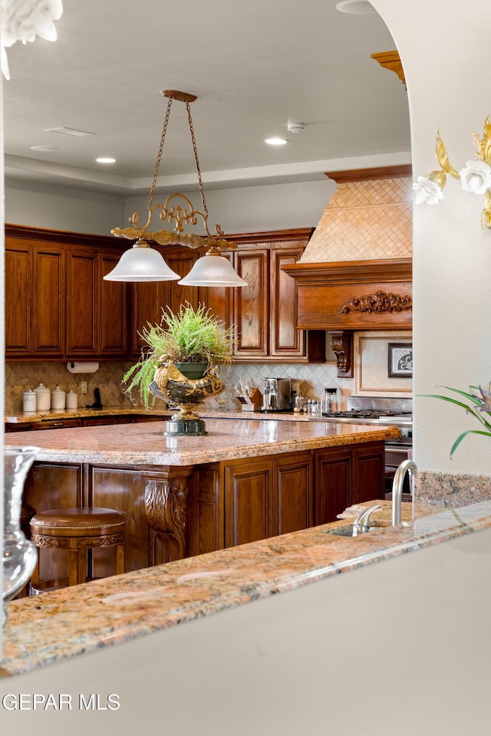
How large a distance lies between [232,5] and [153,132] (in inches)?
87.4

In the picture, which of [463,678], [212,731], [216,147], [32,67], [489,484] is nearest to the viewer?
[212,731]

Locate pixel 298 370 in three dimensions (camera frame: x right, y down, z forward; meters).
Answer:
(0.44, 0.02, 7.44)

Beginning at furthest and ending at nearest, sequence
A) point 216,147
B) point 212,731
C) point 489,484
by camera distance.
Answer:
point 216,147, point 489,484, point 212,731

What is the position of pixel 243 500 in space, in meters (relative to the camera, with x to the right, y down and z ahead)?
(-0.01, 0.59, 4.01)

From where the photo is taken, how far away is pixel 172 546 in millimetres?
3832

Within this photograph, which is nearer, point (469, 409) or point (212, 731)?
point (212, 731)

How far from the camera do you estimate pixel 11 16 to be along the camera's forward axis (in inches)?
43.5

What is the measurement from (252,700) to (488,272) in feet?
5.41

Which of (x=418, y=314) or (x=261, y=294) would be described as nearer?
(x=418, y=314)

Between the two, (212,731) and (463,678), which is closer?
(212,731)

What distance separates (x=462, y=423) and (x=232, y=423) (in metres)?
2.80

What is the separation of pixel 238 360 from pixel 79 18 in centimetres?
387

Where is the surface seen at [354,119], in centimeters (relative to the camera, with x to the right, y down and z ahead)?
(68, -154, 557)

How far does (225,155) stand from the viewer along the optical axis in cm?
662

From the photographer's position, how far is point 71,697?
3.74ft

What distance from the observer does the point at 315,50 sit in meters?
4.33

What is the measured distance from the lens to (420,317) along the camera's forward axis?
2.77 meters

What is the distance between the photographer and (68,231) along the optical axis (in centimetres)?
725

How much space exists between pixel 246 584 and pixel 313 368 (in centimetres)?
595

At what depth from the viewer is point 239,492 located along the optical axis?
13.0ft

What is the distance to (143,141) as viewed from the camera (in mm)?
6195

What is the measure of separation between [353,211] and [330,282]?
56 cm
